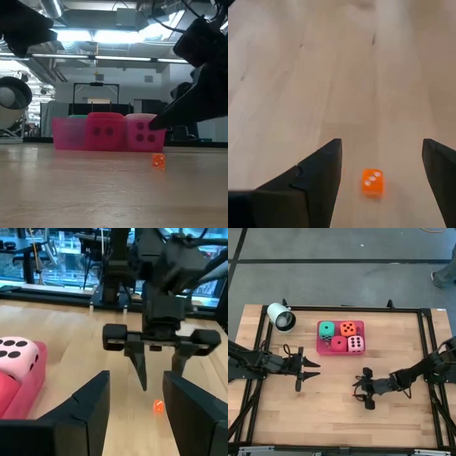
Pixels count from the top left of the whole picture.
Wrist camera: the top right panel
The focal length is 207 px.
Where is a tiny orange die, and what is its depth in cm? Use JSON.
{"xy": [372, 181], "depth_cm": 13.9}
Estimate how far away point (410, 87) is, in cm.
19.9
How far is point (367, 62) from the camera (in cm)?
22.5
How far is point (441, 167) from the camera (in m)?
0.085
